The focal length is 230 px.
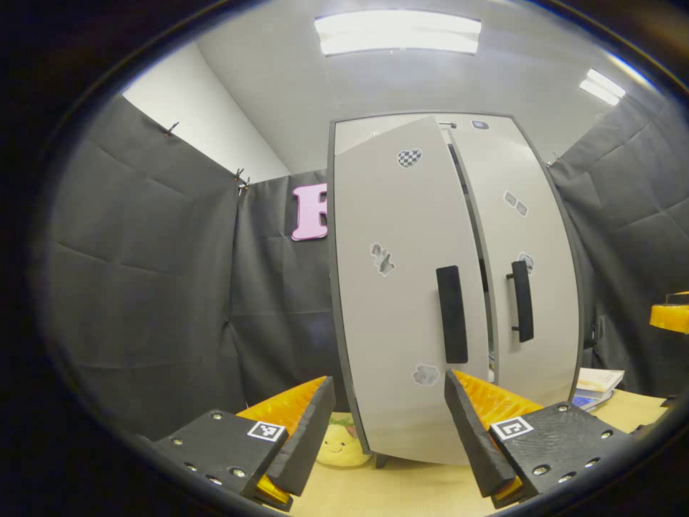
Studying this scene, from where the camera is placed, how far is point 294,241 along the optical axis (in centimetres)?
119.4

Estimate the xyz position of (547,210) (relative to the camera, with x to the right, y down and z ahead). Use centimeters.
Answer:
(47.1, -13.7, 37.3)

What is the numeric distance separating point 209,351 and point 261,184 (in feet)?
3.769

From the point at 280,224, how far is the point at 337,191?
2.638ft

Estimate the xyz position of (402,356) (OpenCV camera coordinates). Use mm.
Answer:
(95, 194, 356)

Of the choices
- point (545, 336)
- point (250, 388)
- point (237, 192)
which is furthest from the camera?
point (237, 192)

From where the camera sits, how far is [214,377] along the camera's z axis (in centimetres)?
80.9

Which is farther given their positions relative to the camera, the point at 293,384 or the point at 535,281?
the point at 293,384

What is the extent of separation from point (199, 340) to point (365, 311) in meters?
0.879

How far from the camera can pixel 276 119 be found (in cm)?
264.0

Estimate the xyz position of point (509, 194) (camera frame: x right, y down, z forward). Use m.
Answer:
(0.364, -0.171, 0.403)

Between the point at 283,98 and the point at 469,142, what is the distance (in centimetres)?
293.2

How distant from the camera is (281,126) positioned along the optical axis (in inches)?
110.13

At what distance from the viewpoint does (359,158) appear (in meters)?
0.509

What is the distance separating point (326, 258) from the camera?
1.135 meters

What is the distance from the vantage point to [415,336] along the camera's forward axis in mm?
353

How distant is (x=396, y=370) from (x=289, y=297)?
2.686 ft

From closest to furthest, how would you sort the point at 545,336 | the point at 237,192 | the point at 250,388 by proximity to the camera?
the point at 545,336 < the point at 250,388 < the point at 237,192

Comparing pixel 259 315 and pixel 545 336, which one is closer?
pixel 545 336

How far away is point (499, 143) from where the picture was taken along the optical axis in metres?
0.439

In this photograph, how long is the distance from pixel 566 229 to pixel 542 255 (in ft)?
0.408

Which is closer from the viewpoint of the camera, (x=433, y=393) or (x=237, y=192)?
(x=433, y=393)

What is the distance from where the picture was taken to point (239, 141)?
2.289 metres
